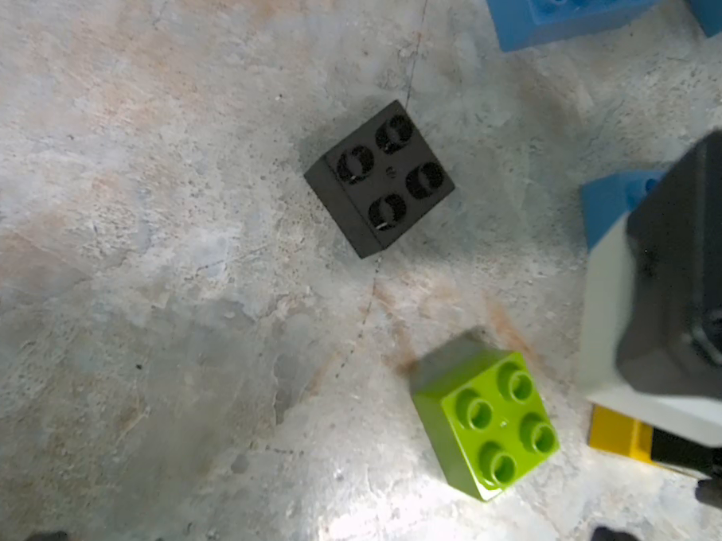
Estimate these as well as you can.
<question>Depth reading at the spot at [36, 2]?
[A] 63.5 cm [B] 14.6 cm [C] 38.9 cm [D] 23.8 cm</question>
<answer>[B]</answer>
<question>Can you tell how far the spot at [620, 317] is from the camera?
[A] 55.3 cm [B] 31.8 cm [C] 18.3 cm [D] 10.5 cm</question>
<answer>[D]</answer>
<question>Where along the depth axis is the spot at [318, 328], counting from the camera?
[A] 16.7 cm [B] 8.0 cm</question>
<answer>[A]</answer>
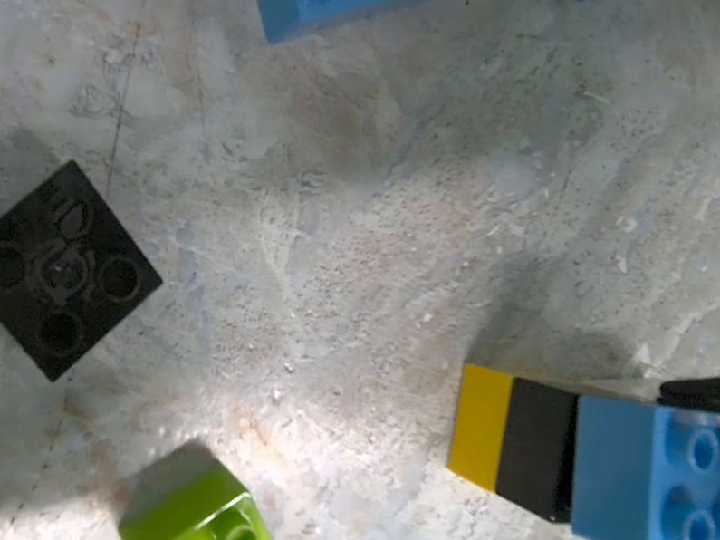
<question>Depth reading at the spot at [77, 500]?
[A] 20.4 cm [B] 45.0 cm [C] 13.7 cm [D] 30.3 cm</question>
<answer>[C]</answer>
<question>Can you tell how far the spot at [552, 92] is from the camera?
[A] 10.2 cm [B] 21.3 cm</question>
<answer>[B]</answer>
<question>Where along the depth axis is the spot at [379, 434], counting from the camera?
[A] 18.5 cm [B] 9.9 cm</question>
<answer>[A]</answer>
